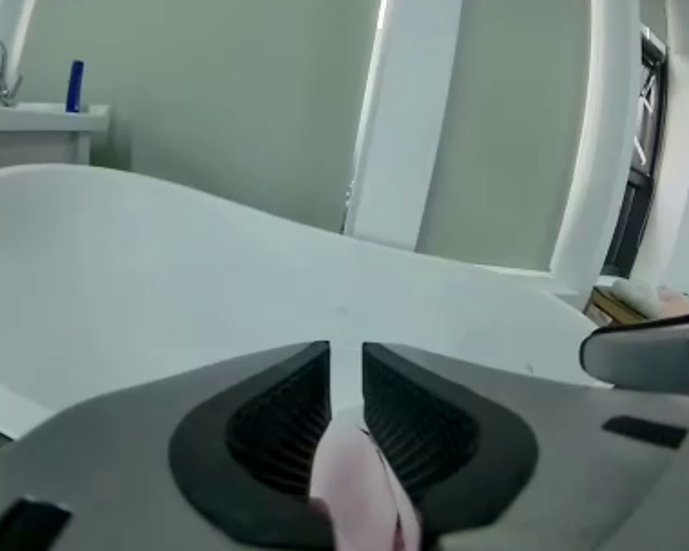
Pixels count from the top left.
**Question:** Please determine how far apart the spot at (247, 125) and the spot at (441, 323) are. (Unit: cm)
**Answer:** ~90.5 cm

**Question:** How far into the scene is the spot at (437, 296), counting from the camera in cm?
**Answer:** ~84.6 cm

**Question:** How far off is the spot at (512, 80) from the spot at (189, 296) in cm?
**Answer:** ~131.4 cm

